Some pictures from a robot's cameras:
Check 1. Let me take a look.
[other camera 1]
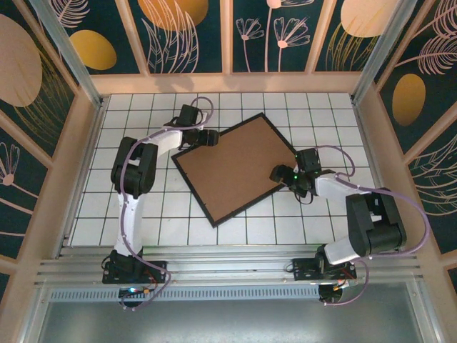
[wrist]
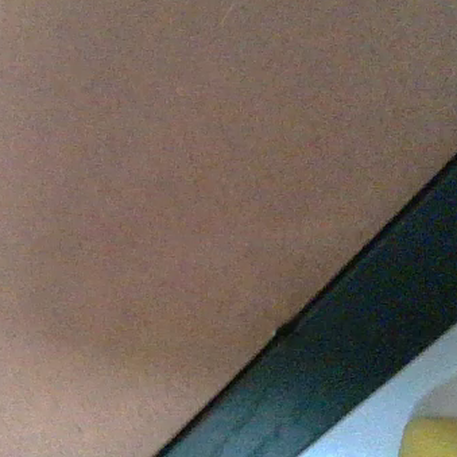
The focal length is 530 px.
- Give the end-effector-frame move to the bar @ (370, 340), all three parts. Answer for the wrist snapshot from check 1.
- right: 0.034 m; up: 0.019 m; forward: 0.005 m
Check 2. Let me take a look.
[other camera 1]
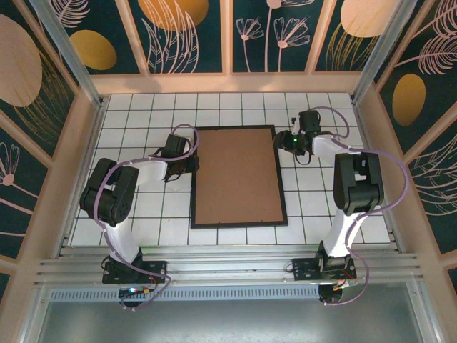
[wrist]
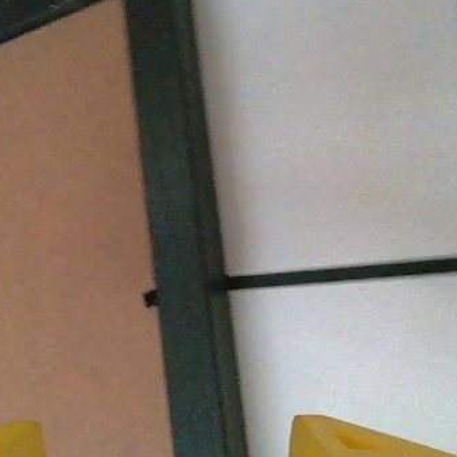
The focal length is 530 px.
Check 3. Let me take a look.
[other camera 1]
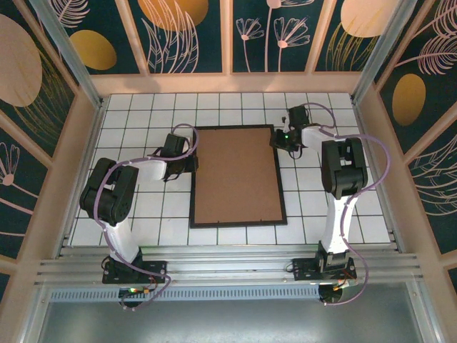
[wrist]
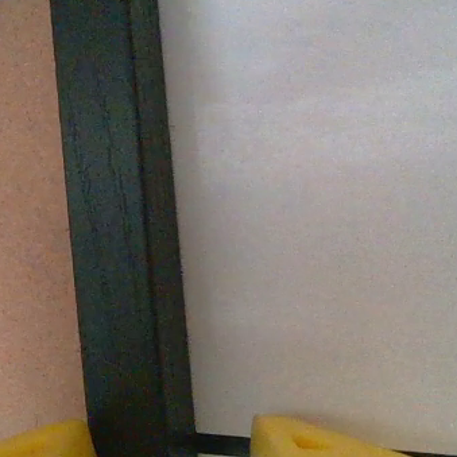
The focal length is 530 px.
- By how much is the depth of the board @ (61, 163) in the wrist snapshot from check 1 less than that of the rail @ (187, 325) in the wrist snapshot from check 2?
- 0.031 m
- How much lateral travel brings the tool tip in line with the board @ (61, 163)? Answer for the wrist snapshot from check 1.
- left: 0.022 m
